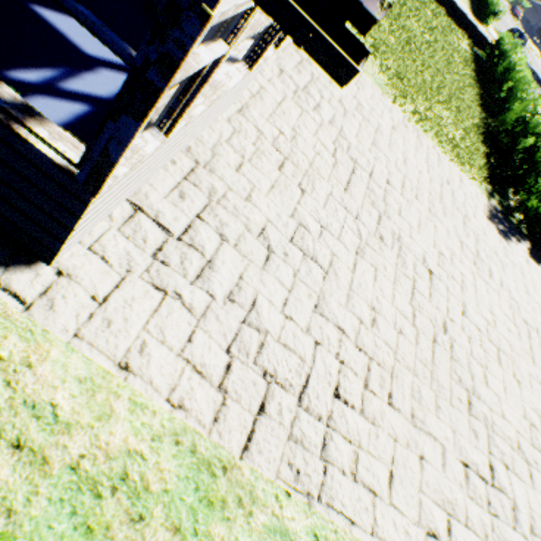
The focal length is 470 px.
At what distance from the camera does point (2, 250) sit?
3.90 meters

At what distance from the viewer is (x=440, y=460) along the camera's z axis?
563 cm

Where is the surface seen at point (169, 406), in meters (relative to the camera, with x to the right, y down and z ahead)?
(-0.79, 1.10, 4.03)

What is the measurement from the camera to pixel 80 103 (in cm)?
515

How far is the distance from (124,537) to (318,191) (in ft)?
16.7

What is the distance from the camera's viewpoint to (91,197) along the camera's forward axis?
342 cm

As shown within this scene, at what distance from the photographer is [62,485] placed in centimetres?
334

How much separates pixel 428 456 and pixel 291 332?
7.39 feet

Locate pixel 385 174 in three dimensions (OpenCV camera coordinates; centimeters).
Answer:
(230, -191, 899)

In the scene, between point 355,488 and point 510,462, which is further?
point 510,462

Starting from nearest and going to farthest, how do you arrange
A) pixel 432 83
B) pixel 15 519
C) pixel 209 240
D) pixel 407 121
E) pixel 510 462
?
pixel 15 519, pixel 209 240, pixel 510 462, pixel 407 121, pixel 432 83

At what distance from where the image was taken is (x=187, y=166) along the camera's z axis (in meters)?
5.65

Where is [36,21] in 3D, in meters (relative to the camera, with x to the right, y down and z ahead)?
(-2.56, -2.77, 5.39)

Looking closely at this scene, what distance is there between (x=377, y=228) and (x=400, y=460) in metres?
3.72

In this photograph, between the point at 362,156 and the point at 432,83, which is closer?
the point at 362,156

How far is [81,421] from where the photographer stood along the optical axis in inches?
142

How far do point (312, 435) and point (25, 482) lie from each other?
246 cm

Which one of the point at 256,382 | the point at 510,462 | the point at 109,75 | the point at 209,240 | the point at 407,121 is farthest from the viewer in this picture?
the point at 407,121

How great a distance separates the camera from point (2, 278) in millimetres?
3790

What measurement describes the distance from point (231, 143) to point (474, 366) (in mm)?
5041

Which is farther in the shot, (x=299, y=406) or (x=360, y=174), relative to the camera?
(x=360, y=174)

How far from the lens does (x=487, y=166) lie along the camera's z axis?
546 inches

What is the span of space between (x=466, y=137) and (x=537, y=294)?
5.92 m
